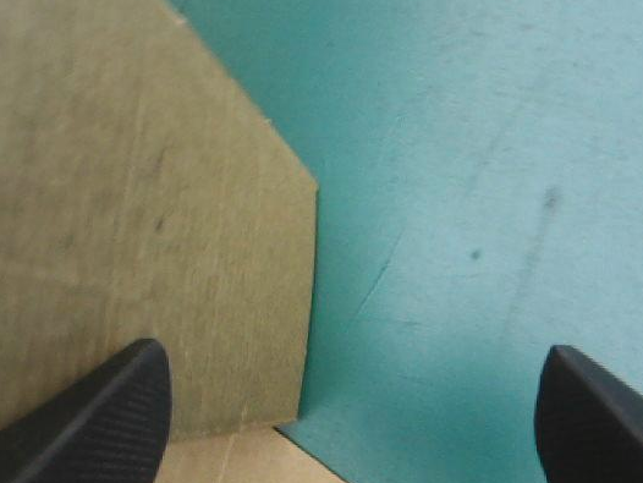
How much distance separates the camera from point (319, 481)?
23.7cm

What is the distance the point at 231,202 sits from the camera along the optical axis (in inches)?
6.47

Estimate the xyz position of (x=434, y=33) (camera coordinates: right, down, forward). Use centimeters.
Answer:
(5.0, -9.2, 26.4)

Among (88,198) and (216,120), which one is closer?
(88,198)

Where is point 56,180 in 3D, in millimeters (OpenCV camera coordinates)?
(-42, -10, 99)

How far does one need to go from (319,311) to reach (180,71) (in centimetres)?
13.9

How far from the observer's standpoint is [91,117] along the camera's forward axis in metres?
0.105

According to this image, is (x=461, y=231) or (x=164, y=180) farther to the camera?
(x=461, y=231)

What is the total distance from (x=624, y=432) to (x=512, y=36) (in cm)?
20.7

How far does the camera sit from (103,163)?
4.29 inches

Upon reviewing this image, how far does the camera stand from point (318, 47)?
0.901 ft

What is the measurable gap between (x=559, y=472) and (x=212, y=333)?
0.087m

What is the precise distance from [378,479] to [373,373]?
3.9 centimetres

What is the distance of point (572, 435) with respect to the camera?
0.342 feet

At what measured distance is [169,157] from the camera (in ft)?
0.428

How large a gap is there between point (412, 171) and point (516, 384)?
0.094m

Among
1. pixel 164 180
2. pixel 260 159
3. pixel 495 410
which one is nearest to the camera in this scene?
pixel 164 180

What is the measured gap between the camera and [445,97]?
0.843 ft

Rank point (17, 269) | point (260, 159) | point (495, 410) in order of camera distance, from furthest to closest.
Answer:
point (495, 410), point (260, 159), point (17, 269)

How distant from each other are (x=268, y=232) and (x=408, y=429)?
9.9 centimetres

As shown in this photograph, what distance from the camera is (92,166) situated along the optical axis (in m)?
0.106

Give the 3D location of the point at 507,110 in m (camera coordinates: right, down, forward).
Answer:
(0.078, -0.055, 0.250)

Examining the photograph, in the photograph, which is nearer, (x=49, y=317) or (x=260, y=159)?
(x=49, y=317)
